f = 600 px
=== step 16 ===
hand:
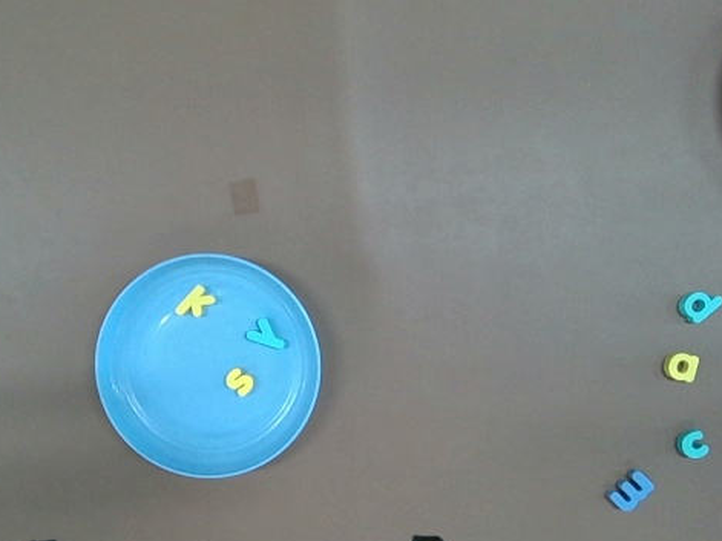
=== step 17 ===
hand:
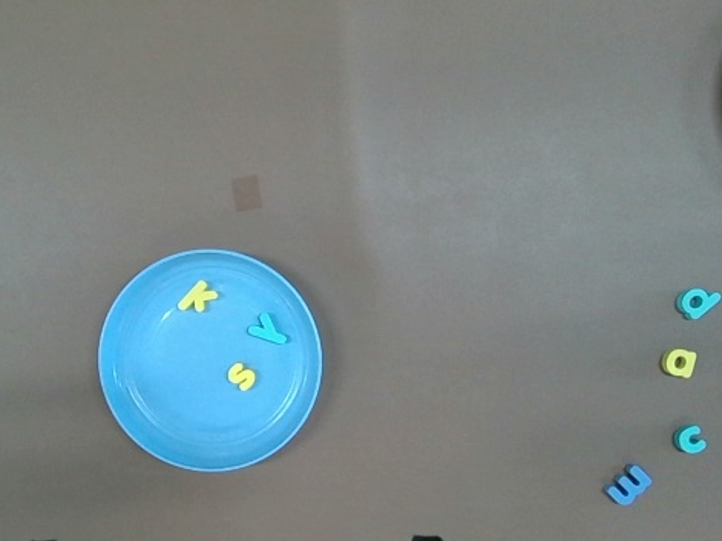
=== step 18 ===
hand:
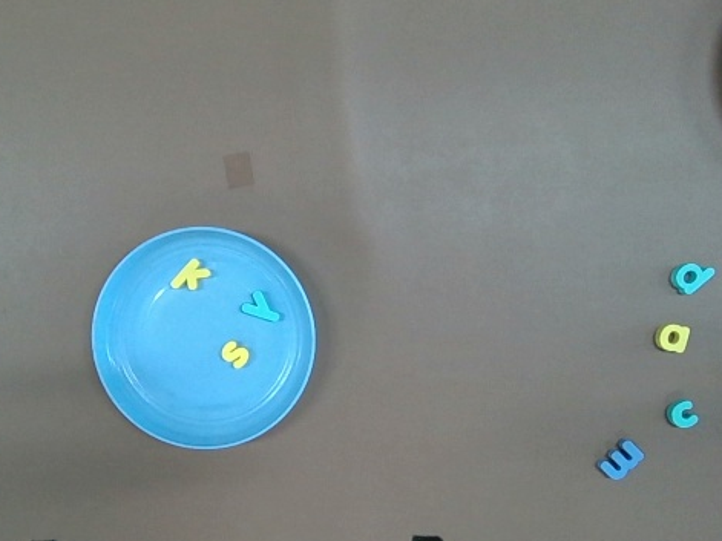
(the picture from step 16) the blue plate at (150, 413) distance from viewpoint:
54.0 cm
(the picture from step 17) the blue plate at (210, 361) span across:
19.8 cm
